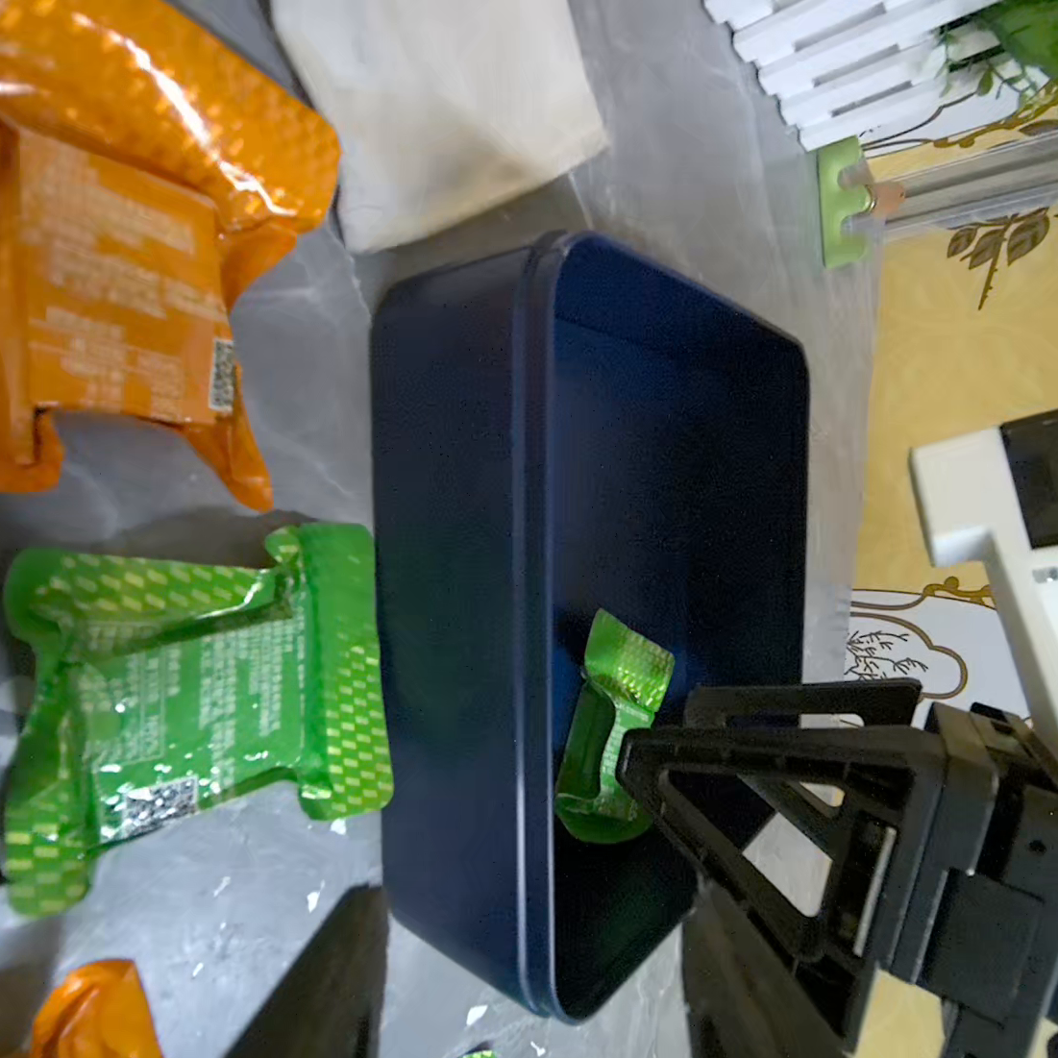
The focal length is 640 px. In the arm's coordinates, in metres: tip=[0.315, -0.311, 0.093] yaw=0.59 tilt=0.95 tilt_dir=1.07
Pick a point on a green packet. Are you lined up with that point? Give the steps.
Green packet: pixel (203, 670)
Where the gripper would land if lowered vertically: (274, 793)
Gap right in the picture ≈ -0.012 m
Gap up in the picture ≈ 0.026 m
Picture right, in the arm's axes = (cos(yaw), sin(yaw)) = (cos(0.59), sin(0.59)) = (0.831, 0.556)
Picture up, in the arm's axes = (-sin(yaw), cos(yaw)) = (-0.556, 0.831)
Move = gap right · picture right + gap up · picture up = -0.012 · (0.831, 0.556) + 0.026 · (-0.556, 0.831) = (-0.024, 0.015) m
New position = tip + move = (0.315, -0.311) + (-0.024, 0.015) = (0.291, -0.296) m
Length of the move = √((-0.024)² + 0.015²) = 0.028 m
Lined up (within 0.02 m)? 0.028 ≥ 0.02, so no
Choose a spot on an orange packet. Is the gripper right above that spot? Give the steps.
Orange packet: pixel (138, 178)
Where the gripper would land if lowered vertically: (274, 793)
Gap right in the picture ≈ -0.019 m
Gap up in the picture ≈ 0.113 m
Picture right, in the arm's axes = (cos(yaw), sin(yaw)) = (cos(0.59), sin(0.59)) = (0.831, 0.556)
Picture up, in the arm's axes = (-sin(yaw), cos(yaw)) = (-0.556, 0.831)
Move = gap right · picture right + gap up · picture up = -0.019 · (0.831, 0.556) + 0.113 · (-0.556, 0.831) = (-0.079, 0.083) m
New position = tip + move = (0.315, -0.311) + (-0.079, 0.083) = (0.236, -0.228) m
Length of the move = √((-0.079)² + 0.083²) = 0.115 m
Lined up (within 0.02 m)? 0.115 ≥ 0.02, so no
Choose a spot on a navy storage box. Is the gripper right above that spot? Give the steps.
Navy storage box: pixel (587, 402)
Where the gripper would land if lowered vertically: (274, 793)
Gap right in the picture ≈ 0.139 m
Gap up in the picture ≈ 0.093 m
Picture right, in the arm's axes = (cos(yaw), sin(yaw)) = (cos(0.59), sin(0.59)) = (0.831, 0.556)
Picture up, in the arm's axes = (-sin(yaw), cos(yaw)) = (-0.556, 0.831)
Move = gap right · picture right + gap up · picture up = 0.139 · (0.831, 0.556) + 0.093 · (-0.556, 0.831) = (0.064, 0.155) m
New position = tip + move = (0.315, -0.311) + (0.064, 0.155) = (0.379, -0.156) m
Length of the move = √(0.064² + 0.155²) = 0.168 m
Lined up (within 0.02 m)? 0.168 ≥ 0.02, so no
